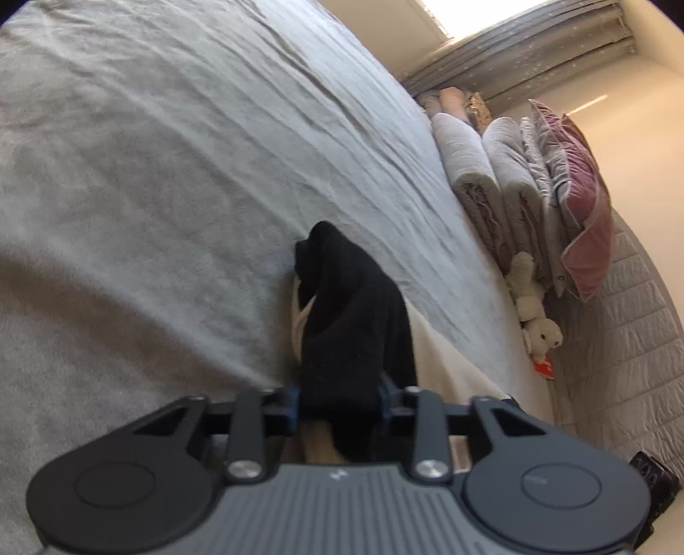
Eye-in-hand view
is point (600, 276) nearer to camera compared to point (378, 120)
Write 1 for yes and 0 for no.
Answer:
0
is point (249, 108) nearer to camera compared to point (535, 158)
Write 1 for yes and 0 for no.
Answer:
1
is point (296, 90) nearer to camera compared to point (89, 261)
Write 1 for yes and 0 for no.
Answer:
0
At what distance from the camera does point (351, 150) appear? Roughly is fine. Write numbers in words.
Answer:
Thirty-four centimetres.
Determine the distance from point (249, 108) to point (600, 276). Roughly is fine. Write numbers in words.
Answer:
One hundred five centimetres.
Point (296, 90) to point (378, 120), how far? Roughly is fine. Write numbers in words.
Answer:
Twenty-six centimetres.
